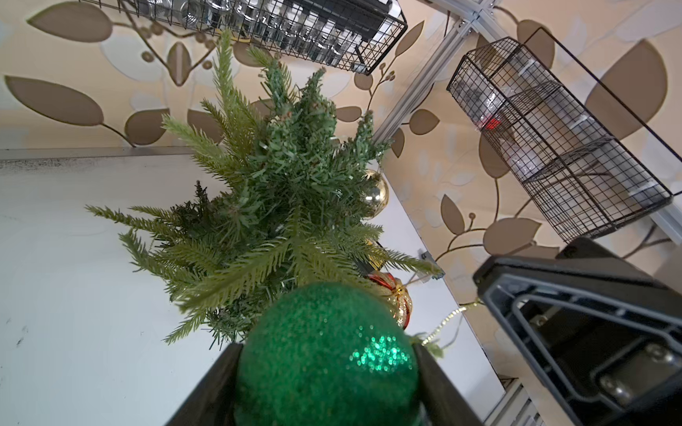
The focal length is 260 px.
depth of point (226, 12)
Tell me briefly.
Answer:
278 mm or so.
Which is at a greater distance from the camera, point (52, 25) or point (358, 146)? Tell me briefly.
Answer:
Probably point (52, 25).
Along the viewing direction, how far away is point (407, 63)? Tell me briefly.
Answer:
Close to 682 mm.
